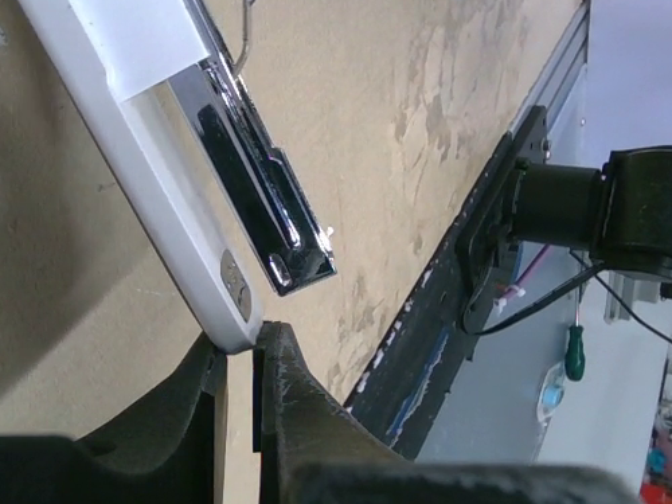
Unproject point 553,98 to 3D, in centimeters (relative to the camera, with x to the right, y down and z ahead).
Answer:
(20.9, -14.9, 57.8)

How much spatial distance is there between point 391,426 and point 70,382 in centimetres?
24.1

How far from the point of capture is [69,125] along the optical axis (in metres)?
0.139

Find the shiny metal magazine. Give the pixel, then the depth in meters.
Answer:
(262, 202), 0.122 meters

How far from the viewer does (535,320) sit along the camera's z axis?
0.676 metres

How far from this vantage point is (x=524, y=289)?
1.852ft

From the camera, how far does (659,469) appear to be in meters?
2.763

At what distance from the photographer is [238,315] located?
0.407 feet

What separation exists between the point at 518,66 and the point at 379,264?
25.6 cm

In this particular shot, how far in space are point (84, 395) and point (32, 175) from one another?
0.212 feet

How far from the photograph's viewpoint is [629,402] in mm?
2768

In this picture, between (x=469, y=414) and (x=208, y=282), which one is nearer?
(x=208, y=282)

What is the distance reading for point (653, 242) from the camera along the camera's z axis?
0.393 meters

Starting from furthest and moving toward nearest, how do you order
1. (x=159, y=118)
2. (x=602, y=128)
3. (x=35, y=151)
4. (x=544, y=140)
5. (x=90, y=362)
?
(x=602, y=128), (x=544, y=140), (x=90, y=362), (x=35, y=151), (x=159, y=118)

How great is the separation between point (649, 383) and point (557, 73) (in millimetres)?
2682

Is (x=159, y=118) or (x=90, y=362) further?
(x=90, y=362)

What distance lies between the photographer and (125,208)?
15.9cm

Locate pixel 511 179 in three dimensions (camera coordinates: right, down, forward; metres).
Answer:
(0.133, -0.056, 0.456)
